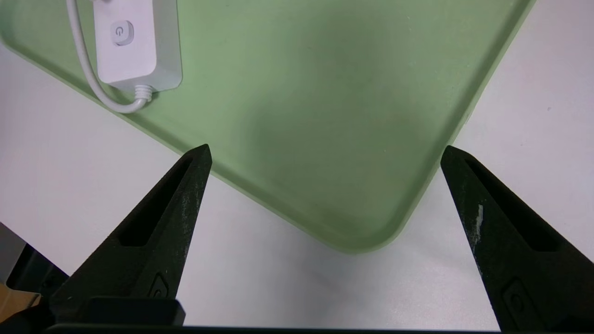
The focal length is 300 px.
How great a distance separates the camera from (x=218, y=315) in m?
0.222

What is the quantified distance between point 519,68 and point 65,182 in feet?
1.157

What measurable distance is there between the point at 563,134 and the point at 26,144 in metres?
0.412

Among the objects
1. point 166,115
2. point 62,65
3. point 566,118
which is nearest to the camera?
point 566,118

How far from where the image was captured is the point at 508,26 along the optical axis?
0.602 feet

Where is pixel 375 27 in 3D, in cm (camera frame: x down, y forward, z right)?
(-9.6, 20.2, 5.1)

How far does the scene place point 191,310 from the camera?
0.227 metres

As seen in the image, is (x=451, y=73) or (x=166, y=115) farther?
(x=166, y=115)

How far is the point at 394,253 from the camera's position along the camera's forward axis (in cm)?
19.7

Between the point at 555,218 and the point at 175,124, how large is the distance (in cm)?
26.2

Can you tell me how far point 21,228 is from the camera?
0.868ft

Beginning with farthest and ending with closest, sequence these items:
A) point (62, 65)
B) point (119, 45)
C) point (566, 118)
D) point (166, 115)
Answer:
point (62, 65), point (166, 115), point (119, 45), point (566, 118)

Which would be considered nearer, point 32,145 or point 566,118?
point 566,118

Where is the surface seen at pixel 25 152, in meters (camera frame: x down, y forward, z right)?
(-0.015, 0.266, -0.244)

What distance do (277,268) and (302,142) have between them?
0.298 ft

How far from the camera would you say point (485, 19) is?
0.617 ft

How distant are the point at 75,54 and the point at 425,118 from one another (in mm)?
287

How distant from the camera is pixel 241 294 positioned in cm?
21.9

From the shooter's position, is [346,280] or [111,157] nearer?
[346,280]

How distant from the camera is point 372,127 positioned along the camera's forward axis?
7.90 inches

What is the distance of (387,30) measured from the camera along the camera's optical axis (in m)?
0.200

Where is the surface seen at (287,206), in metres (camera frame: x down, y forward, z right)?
(0.026, 0.211, -0.008)

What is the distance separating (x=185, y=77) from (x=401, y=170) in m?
0.173
